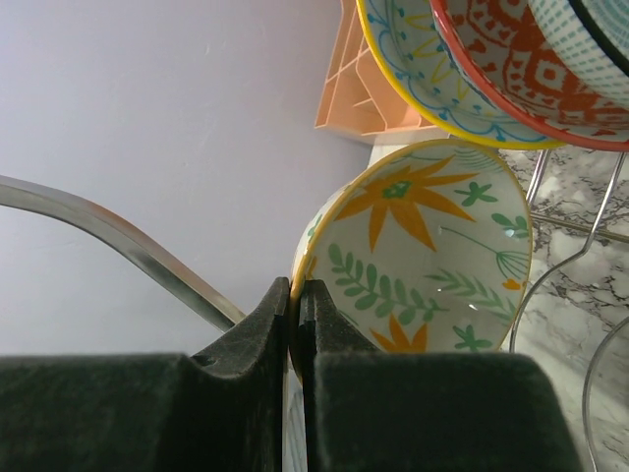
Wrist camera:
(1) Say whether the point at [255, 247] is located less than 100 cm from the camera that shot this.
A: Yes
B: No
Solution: A
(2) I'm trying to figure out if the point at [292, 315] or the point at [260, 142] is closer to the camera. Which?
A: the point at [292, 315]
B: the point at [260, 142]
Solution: A
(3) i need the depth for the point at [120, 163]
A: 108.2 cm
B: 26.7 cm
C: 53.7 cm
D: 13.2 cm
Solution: C
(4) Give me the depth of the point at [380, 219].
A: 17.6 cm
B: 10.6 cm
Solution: A
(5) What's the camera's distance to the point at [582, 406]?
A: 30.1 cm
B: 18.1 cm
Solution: B
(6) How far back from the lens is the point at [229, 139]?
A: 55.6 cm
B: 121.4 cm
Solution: A
